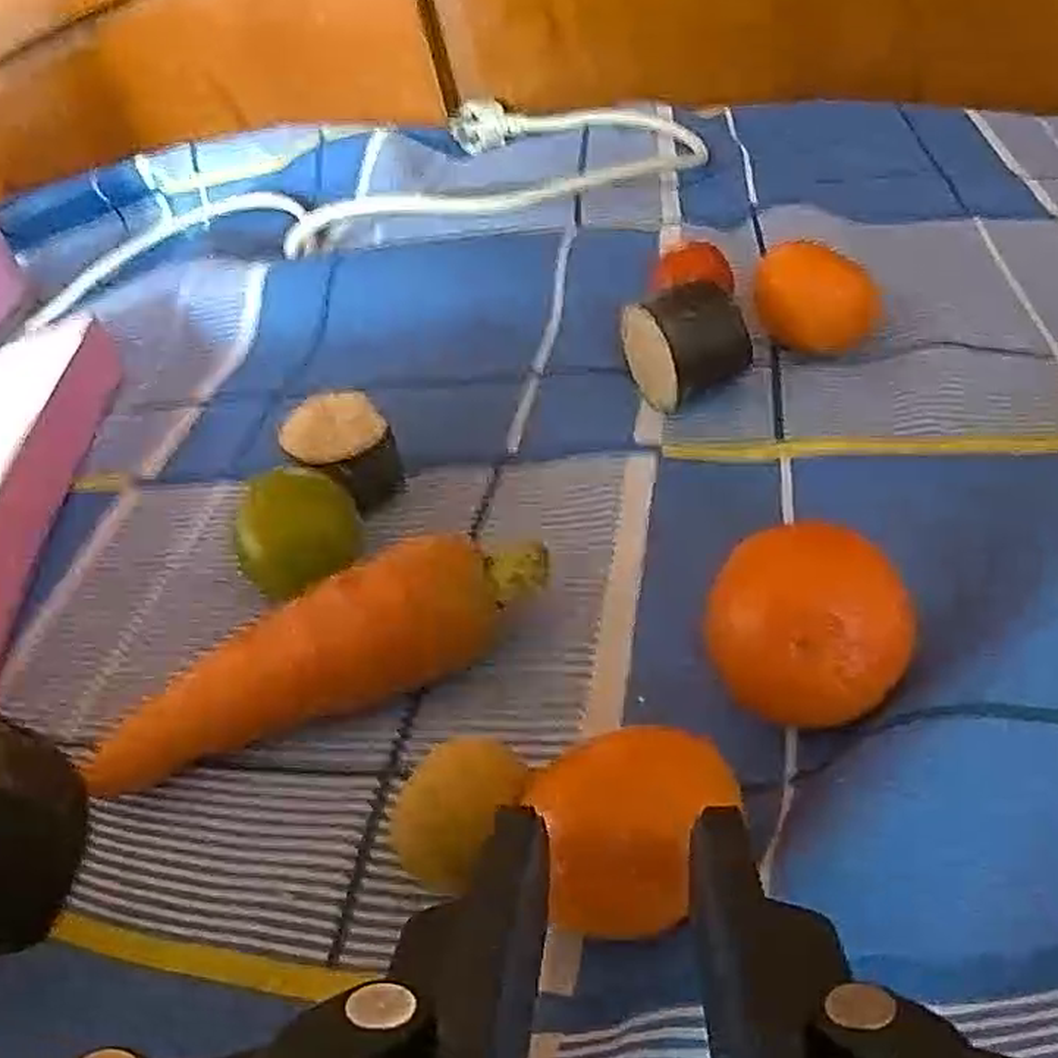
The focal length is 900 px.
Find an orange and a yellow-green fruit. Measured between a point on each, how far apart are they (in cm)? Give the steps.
Orange: pixel (810, 617), depth ≈ 15.7 cm
Yellow-green fruit: pixel (443, 815), depth ≈ 14.8 cm
Difference in the image plane ≈ 7.2 cm
Depth difference = 15.7 - 14.8 = 0.9 cm
Total distance = √(difference in the image plane² + depth difference²) = √(7.2² + 0.9²) = 7.3 cm
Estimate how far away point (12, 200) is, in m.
0.495
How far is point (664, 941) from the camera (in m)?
0.142
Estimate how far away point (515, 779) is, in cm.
15.2
